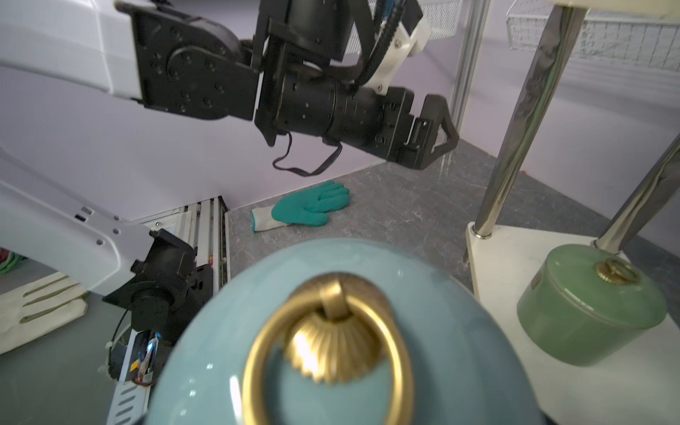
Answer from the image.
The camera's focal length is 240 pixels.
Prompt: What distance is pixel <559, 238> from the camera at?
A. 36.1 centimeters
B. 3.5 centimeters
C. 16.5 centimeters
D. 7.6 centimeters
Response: A

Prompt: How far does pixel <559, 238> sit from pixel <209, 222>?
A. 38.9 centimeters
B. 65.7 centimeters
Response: B

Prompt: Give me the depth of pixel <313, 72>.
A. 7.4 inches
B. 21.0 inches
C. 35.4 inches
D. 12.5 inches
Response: A

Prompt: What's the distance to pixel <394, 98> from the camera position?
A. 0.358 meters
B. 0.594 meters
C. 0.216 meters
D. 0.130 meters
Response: C

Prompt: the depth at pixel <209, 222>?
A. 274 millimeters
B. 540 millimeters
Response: B

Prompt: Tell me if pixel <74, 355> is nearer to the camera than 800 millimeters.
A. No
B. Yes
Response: B

